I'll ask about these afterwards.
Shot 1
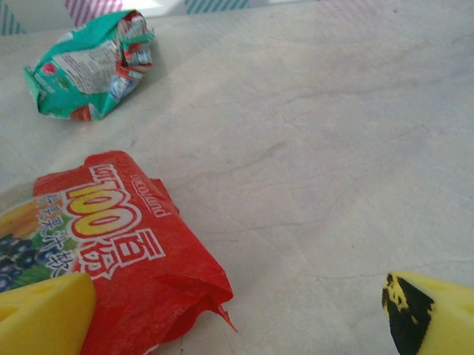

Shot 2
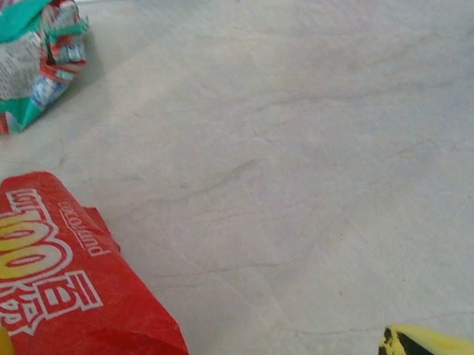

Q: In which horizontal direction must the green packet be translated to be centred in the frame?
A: Right
